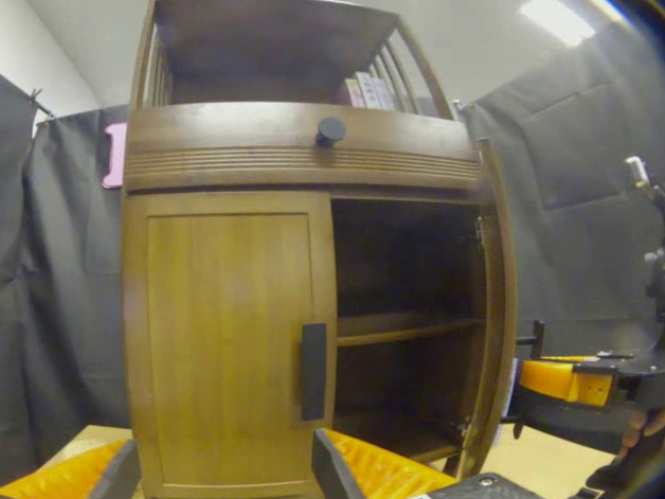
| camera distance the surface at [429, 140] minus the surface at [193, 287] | 12.3 cm |
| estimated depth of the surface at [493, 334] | 39.5 cm |
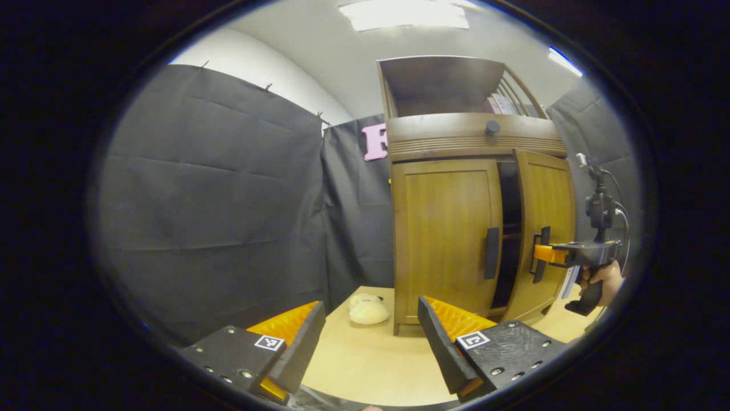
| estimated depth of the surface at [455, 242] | 31.7 cm |
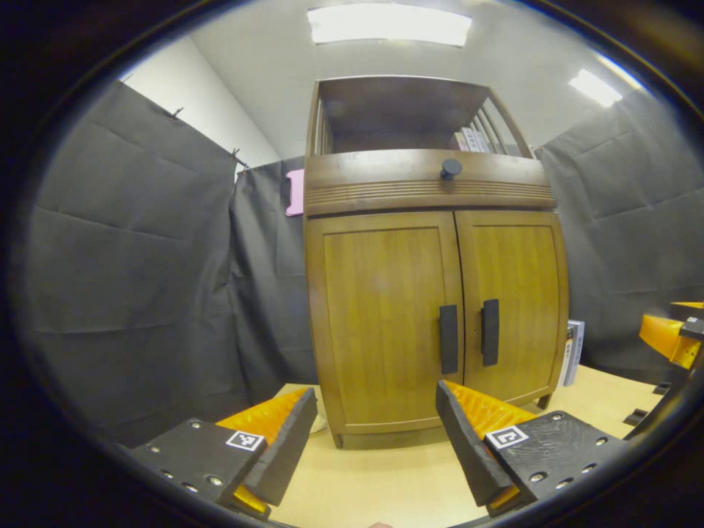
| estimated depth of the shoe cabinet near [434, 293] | 33.0 cm |
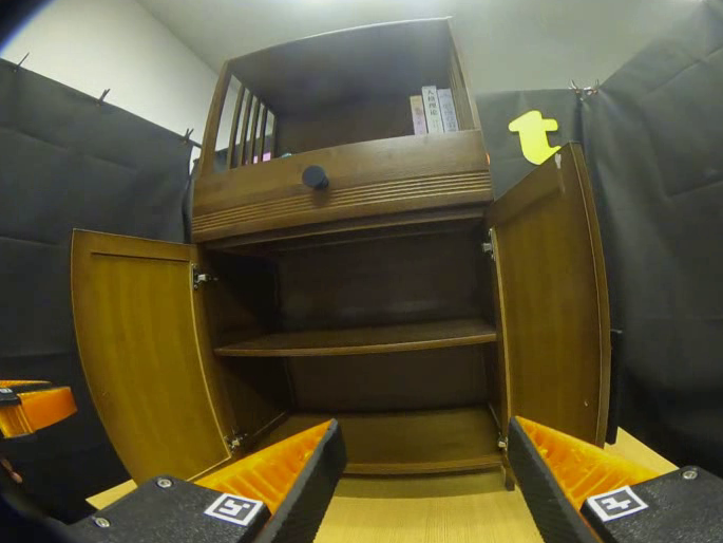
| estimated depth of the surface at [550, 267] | 29.5 cm |
